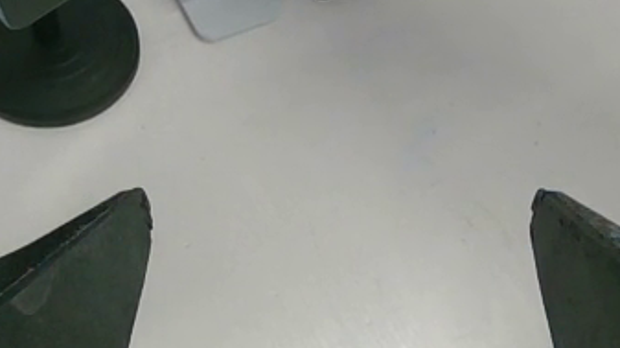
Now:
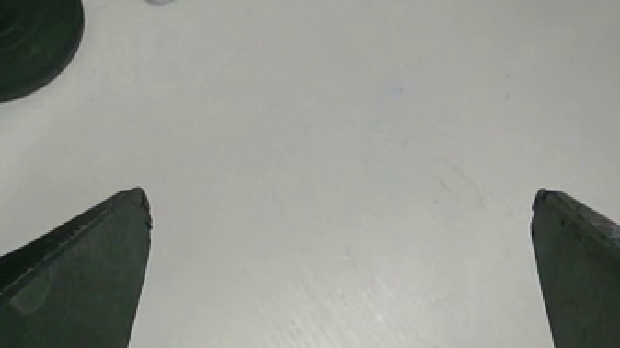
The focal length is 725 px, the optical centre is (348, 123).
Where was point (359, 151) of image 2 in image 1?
[392, 188]
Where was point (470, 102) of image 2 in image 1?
[500, 146]
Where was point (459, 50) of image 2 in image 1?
[491, 96]
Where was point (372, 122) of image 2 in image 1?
[405, 161]
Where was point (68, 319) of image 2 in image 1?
on the gripper
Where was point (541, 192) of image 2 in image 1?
on the gripper
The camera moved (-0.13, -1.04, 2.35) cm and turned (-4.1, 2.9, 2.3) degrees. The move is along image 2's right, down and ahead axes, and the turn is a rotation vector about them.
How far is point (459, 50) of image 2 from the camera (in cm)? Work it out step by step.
In image 1: (491, 96)
Lens distortion: small
With the camera's turn undone = (491, 96) rotated by (4.1, -2.9, -2.3) degrees = (452, 39)
Shift in y = 39 - 50 = -11 px
Pixels from centre = 39 - 123 = -84 px
Depth = (focal length * move down - pixels from centre * move ahead) / shift = (725 * (-1.04) - (-84) * 2.35) / (-11) = (-754 - (-197.4)) / (-11) = -556.6 / (-11) = 50.6 cm
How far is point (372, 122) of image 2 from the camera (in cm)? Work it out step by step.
In image 1: (405, 161)
Lens distortion: small
With the camera's turn undone = (405, 161) rotated by (4.1, -2.9, -2.3) degrees = (369, 107)
Shift in y = 107 - 122 = -15 px
Pixels from centre = 107 - 123 = -16 px
Depth = (focal length * move down - pixels from centre * move ahead) / shift = (725 * (-1.04) - (-16) * 2.35) / (-15) = (-754 - (-37.6)) / (-15) = -716.4 / (-15) = 47.8 cm
